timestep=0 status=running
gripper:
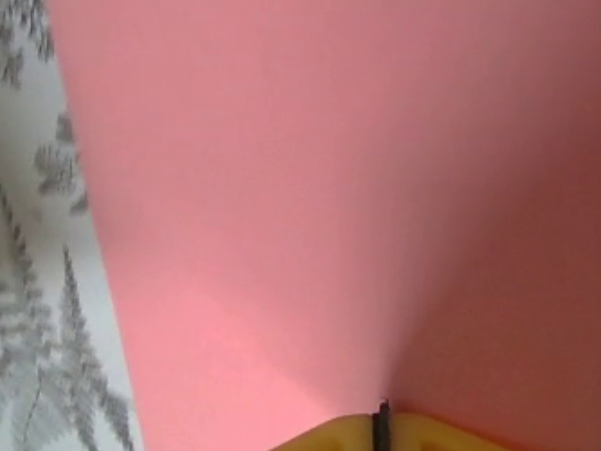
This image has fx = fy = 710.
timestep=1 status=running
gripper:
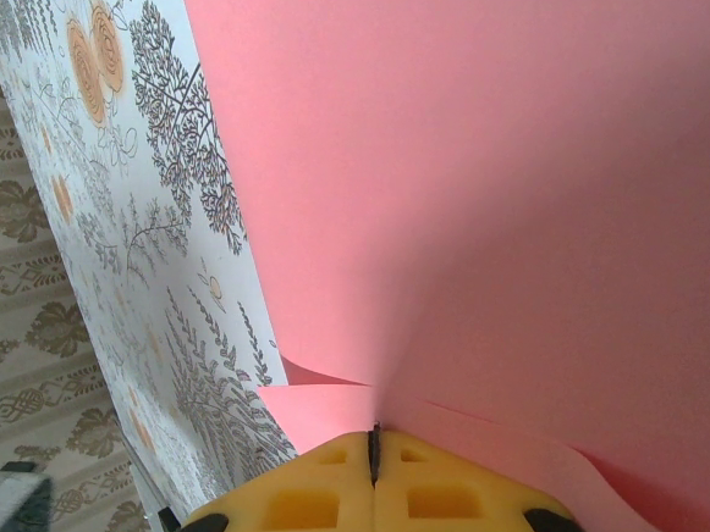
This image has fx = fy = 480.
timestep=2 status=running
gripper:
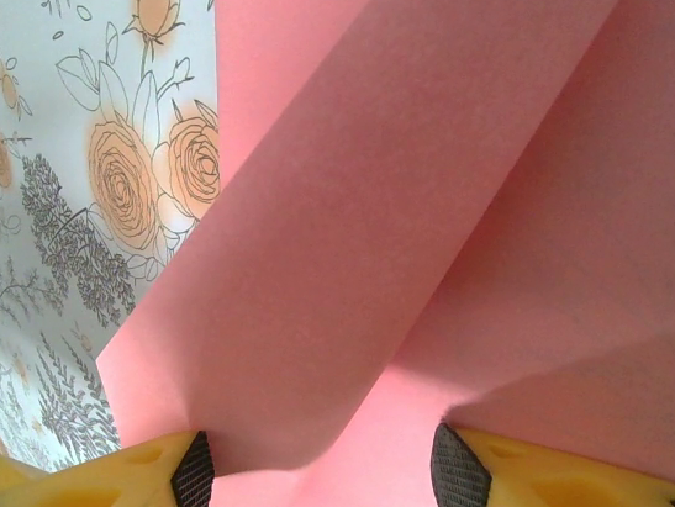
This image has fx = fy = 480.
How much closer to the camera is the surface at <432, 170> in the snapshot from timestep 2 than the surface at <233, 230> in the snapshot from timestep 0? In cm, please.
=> 4.5 centimetres.
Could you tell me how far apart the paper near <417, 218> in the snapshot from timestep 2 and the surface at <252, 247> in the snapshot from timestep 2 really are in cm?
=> 2.5 centimetres.
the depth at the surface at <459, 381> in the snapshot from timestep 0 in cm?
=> 9.0 centimetres.
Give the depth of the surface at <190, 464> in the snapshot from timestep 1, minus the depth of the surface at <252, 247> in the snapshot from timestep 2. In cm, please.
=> 20.4 centimetres.
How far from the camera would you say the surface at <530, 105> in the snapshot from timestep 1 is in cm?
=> 5.1 centimetres.
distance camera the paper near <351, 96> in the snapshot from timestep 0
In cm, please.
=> 8.6 centimetres.
